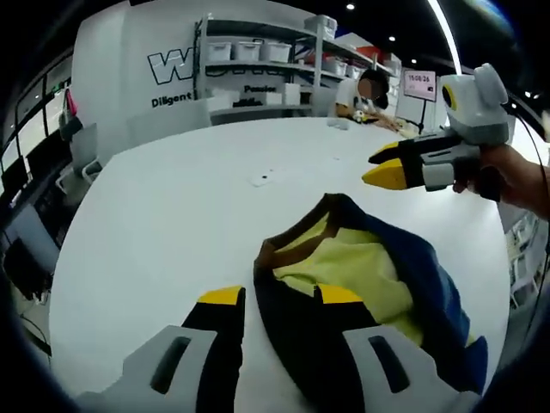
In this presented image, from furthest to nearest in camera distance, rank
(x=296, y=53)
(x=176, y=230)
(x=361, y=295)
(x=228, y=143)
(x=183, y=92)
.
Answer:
(x=296, y=53) → (x=183, y=92) → (x=228, y=143) → (x=176, y=230) → (x=361, y=295)

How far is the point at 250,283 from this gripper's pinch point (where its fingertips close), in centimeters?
6.8

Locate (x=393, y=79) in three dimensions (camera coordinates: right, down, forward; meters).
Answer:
(2.788, -3.085, 2.987)

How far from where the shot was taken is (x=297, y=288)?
0.505 feet

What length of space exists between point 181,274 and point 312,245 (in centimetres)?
15.4

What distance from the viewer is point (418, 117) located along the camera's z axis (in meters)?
3.021

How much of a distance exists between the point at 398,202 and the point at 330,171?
167 millimetres

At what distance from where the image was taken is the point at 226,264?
0.640ft

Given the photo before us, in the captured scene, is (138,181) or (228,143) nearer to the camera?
(138,181)

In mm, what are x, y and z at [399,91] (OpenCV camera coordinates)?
(3058, -2908, 3199)

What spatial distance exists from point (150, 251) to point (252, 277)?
0.477ft

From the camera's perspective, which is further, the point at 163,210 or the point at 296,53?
the point at 296,53

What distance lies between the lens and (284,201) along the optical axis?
0.298 metres

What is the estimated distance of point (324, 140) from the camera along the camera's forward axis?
60.6cm

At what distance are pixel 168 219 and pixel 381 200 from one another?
383mm

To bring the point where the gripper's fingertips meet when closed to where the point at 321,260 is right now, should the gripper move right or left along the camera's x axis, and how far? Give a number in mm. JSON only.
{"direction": "right", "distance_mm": 48}

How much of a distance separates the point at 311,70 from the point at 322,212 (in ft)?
8.084

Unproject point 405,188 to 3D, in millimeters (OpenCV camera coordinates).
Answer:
(121, -17, 144)

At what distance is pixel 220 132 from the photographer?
662mm

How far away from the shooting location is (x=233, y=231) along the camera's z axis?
9.40 inches

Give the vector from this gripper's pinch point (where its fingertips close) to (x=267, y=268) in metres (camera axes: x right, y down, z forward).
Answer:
(-0.008, 0.008, 0.042)

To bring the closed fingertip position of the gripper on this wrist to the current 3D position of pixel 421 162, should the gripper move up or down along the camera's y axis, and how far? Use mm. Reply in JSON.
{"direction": "up", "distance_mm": 90}

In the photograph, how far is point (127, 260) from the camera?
17.7cm

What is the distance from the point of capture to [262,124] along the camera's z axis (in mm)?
794

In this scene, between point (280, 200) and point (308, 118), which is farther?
point (308, 118)

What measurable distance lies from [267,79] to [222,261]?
2.848 meters

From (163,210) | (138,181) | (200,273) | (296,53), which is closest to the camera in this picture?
(200,273)
